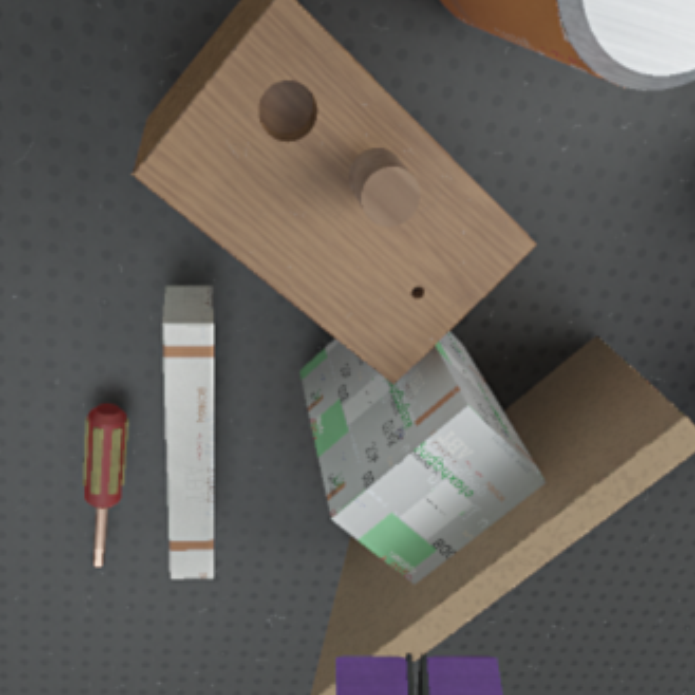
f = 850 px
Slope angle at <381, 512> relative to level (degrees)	0
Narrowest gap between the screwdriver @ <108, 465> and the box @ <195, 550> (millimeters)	17
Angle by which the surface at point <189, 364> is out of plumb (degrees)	90
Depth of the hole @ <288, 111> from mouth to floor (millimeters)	12
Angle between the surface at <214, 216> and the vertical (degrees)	90
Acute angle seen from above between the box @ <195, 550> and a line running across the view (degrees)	85
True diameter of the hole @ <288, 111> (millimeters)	17
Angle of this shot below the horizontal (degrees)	63
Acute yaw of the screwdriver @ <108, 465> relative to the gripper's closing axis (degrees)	79
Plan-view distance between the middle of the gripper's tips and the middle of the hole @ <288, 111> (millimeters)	45
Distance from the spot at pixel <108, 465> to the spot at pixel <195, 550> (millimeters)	51
